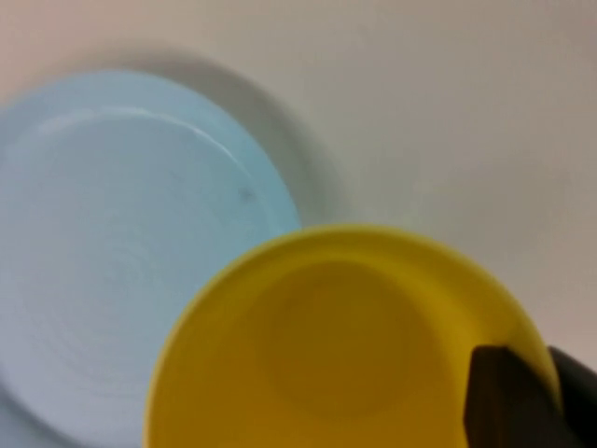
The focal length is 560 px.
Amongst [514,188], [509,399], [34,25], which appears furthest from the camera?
[34,25]

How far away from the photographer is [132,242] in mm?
291

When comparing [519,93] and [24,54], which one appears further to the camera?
[24,54]

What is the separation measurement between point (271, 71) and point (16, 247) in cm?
16.3

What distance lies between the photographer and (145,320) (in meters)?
0.28

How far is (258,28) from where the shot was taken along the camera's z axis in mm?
297

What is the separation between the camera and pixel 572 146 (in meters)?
0.27

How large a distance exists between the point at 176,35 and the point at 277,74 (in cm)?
5.8

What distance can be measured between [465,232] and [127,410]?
0.19 m

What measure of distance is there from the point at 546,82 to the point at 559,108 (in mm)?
14

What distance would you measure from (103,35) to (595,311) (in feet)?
0.93

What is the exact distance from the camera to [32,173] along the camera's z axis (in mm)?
300

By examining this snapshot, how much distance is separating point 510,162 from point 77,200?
0.22 metres

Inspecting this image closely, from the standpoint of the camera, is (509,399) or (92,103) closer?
(509,399)

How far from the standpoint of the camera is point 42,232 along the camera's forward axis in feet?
0.98

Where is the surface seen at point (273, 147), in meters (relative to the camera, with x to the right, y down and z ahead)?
(-0.009, -0.042, 0.289)

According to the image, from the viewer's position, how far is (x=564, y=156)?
0.27 metres

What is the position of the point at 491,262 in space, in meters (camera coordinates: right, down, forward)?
(0.095, 0.015, 0.270)

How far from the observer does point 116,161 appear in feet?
0.97

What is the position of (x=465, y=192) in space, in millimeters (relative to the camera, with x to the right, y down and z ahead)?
(85, -18, 274)

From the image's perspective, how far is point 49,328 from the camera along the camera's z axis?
29.2cm

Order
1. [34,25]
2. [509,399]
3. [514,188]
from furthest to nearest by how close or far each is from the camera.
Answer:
[34,25], [514,188], [509,399]

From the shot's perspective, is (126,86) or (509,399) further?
(126,86)
